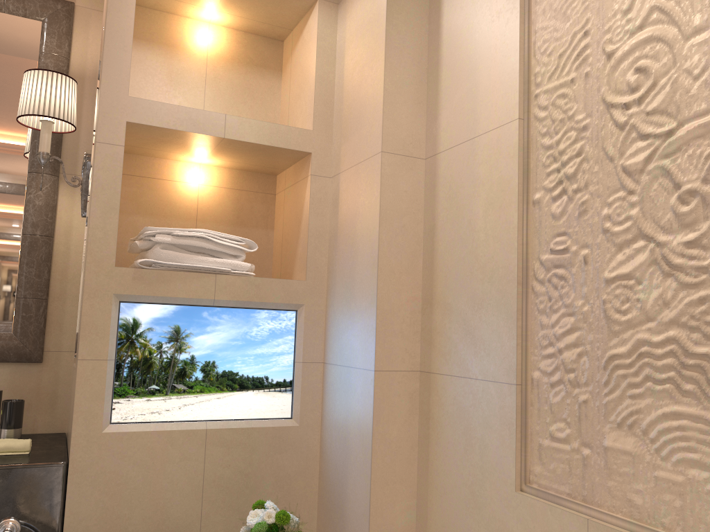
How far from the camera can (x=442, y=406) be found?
1691 mm

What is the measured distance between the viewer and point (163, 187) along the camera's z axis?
2.26m

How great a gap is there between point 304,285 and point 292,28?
3.47ft

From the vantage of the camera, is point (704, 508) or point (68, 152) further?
point (68, 152)

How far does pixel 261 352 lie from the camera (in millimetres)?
2009

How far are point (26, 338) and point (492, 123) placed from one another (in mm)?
1682

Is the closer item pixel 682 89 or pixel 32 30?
pixel 682 89

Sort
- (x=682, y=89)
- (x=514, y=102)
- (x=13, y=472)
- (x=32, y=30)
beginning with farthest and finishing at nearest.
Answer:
(x=32, y=30)
(x=13, y=472)
(x=514, y=102)
(x=682, y=89)

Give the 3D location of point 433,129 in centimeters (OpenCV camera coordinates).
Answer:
(23, -41, 185)

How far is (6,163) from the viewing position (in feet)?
7.00

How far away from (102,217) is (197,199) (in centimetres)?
53

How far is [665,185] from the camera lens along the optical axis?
1145 millimetres

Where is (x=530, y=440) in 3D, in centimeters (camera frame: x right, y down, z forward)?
(40, 40, 141)

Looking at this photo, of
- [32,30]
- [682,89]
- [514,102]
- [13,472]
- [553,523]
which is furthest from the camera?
[32,30]

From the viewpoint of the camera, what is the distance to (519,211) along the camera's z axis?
4.83 feet

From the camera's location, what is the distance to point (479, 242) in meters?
1.60

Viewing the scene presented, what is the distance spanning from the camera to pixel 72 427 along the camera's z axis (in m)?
1.73

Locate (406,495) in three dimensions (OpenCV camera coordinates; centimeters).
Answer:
(15, 66, 176)

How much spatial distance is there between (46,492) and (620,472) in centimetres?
147

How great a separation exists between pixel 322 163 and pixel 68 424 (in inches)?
48.7

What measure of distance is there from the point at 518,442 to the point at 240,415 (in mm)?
923

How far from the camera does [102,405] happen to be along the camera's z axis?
1.77 metres

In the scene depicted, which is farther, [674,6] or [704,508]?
[674,6]
